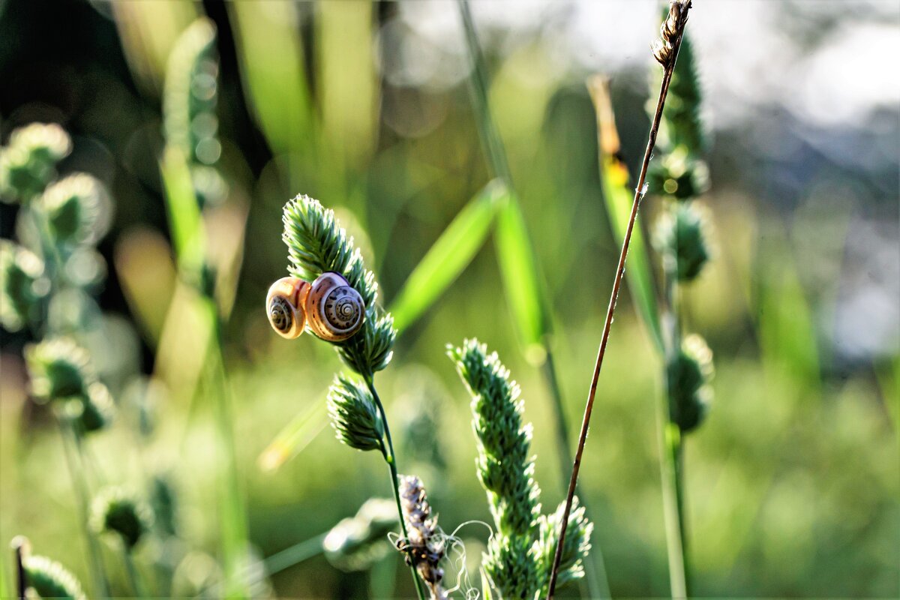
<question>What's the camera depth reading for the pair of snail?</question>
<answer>25.0 cm</answer>
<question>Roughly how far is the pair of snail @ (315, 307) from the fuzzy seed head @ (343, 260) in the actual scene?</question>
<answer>1.3 cm</answer>
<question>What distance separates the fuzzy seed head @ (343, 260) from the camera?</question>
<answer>25.7 cm</answer>
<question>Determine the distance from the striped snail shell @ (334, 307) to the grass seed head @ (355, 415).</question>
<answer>2.5 cm</answer>
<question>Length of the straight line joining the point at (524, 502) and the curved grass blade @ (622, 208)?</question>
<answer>14.9 cm</answer>
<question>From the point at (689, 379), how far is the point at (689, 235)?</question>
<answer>4.2 cm</answer>
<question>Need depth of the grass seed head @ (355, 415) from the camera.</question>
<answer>25.7 cm</answer>
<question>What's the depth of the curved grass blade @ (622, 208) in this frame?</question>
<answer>38.7 cm</answer>
